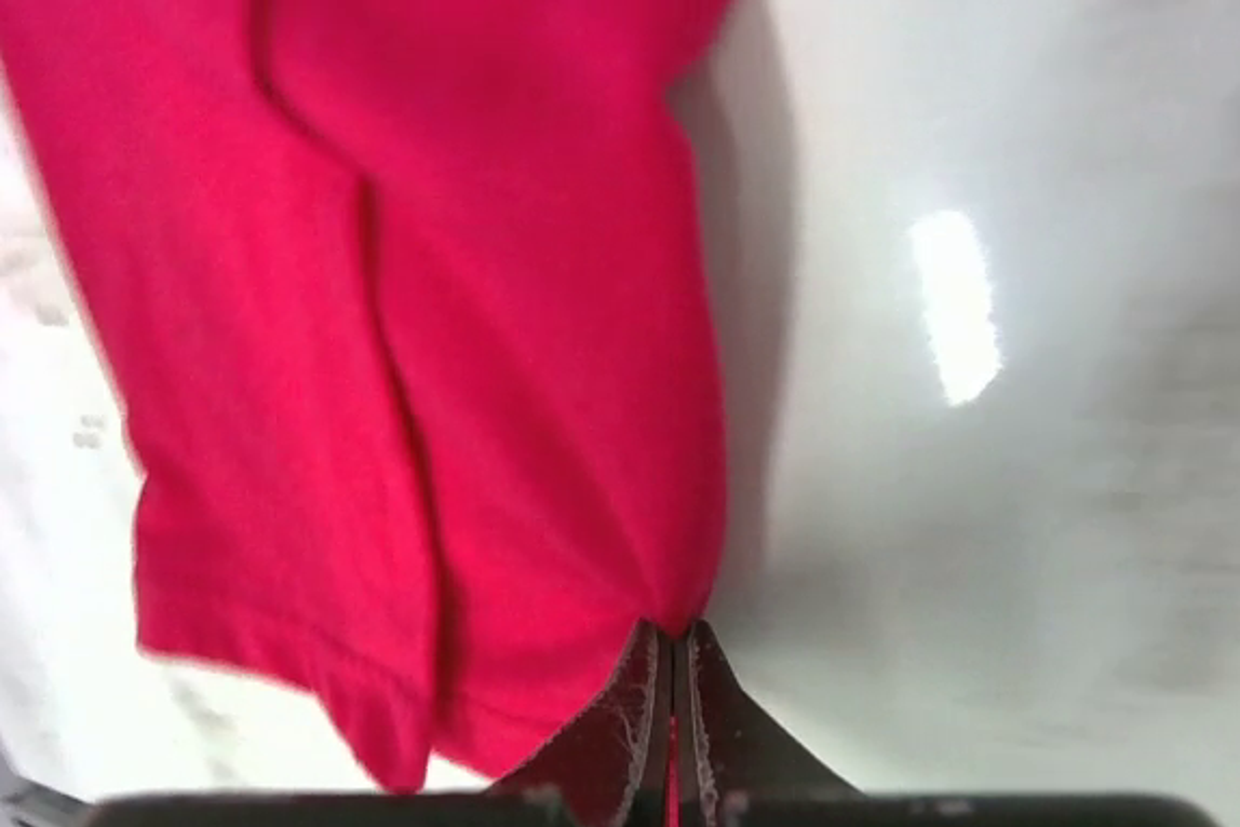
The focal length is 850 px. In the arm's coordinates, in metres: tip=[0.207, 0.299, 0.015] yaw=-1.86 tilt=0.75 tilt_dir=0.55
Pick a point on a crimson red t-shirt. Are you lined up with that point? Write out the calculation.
Crimson red t-shirt: at (381, 242)
Where the gripper would land, going straight down: (692, 626)
Offset right in the picture ≈ -0.069 m
Offset up in the picture ≈ 0.064 m
Picture right, in the arm's axes = (cos(yaw), sin(yaw)) = (cos(-1.86), sin(-1.86)) = (-0.285, -0.958)
Picture up, in the arm's axes = (-sin(yaw), cos(yaw)) = (0.958, -0.285)
Move = offset right · picture right + offset up · picture up = -0.069 · (-0.285, -0.958) + 0.064 · (0.958, -0.285) = (0.081, 0.048) m
Goal = tip + move = (0.207, 0.299) + (0.081, 0.048) = (0.288, 0.347) m
Length of the move = √(0.081² + 0.048²) = 0.094 m
Lined up (within 0.02 m)? 0.094 ≥ 0.02, so no
